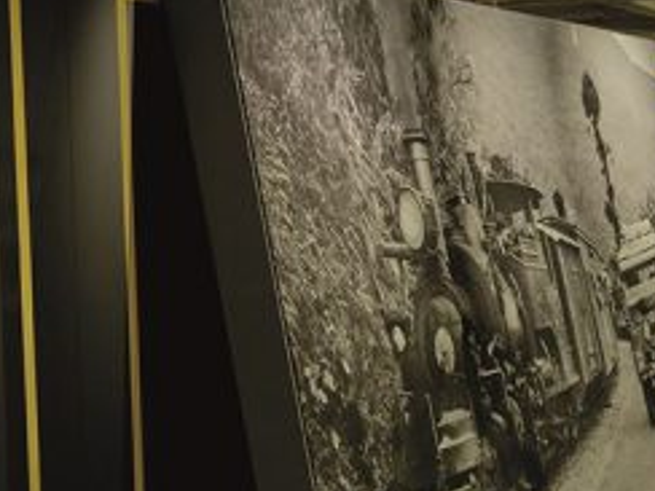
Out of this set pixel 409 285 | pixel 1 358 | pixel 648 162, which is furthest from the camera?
pixel 648 162

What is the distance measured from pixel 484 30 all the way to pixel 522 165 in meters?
0.78

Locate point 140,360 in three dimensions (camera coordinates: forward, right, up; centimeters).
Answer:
(863, -77, -48)

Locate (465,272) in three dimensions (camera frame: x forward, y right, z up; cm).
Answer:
(1047, 69, -13)

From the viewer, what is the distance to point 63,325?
8.14m

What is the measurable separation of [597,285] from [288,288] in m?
3.87

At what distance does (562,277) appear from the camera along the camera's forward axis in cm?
1171

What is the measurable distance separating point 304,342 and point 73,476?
1.19 metres

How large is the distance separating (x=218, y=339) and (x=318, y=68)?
1.38 m

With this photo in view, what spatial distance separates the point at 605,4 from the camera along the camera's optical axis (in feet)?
51.0

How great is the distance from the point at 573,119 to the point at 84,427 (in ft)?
16.1

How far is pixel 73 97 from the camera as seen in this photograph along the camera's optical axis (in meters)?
8.24

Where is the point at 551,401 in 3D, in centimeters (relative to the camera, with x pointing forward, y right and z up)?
(1119, 121, -84)

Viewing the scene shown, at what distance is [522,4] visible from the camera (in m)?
16.6

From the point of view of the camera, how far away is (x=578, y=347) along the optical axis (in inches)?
461

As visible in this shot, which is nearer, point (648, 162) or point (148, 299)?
point (148, 299)

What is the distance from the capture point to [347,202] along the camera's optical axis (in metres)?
9.41

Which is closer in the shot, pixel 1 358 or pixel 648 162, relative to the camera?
pixel 1 358

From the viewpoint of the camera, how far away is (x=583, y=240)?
12.2 metres

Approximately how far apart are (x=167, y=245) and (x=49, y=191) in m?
0.84

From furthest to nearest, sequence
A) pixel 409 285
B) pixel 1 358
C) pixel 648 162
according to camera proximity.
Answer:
pixel 648 162
pixel 409 285
pixel 1 358

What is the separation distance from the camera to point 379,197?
974 centimetres
